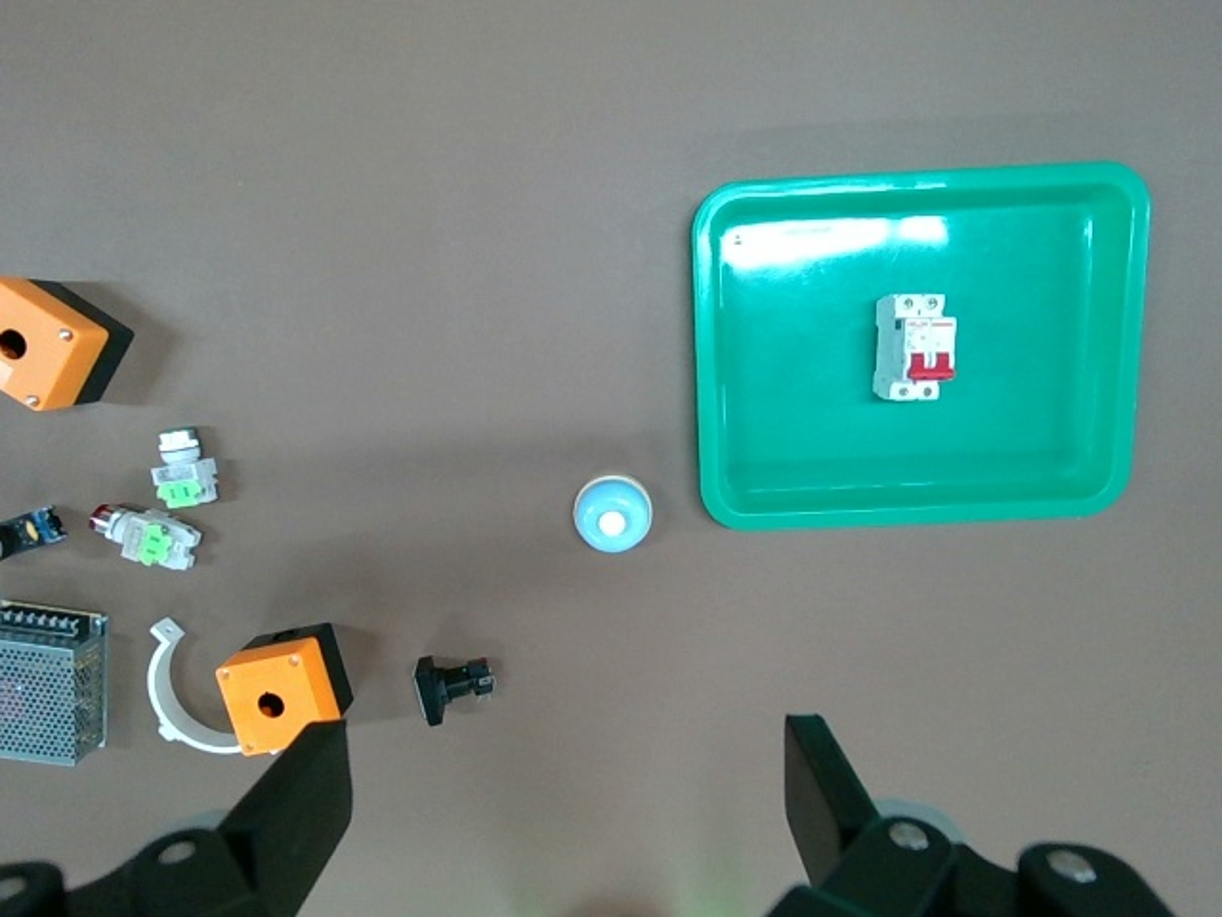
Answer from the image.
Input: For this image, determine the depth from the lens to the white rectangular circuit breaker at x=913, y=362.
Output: 0.520 meters
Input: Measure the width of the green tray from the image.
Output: 0.334 meters
